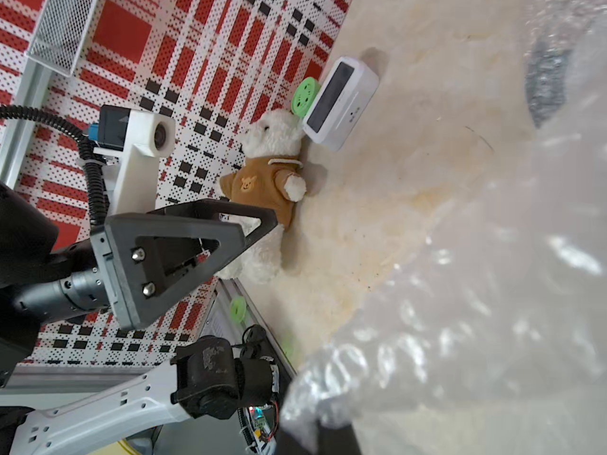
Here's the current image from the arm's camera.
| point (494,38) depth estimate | 0.367 meters |
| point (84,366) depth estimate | 0.700 meters |
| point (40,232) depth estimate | 0.243 meters |
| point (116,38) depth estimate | 0.527 meters |
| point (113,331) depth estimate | 0.703 meters |
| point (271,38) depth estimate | 0.650 meters |
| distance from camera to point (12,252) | 0.228 meters |
